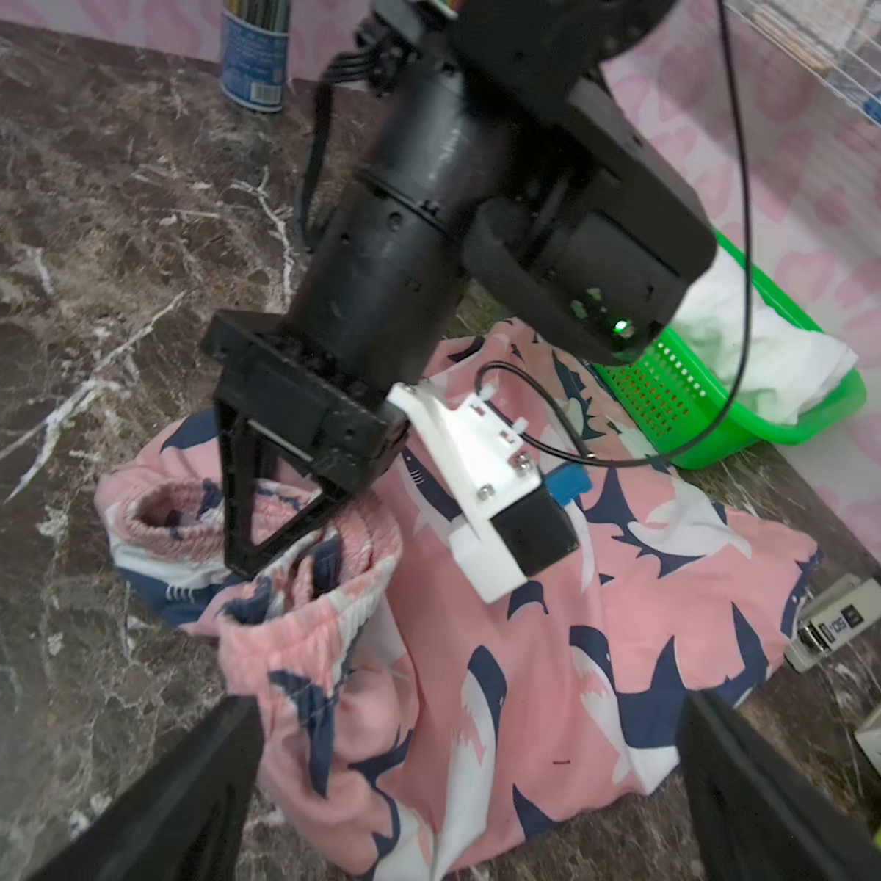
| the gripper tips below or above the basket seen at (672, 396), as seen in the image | below |
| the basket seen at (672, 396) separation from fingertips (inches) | 15 |
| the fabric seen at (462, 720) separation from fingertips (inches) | 6 |
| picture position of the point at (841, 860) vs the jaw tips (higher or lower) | lower |
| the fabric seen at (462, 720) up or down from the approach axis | down |
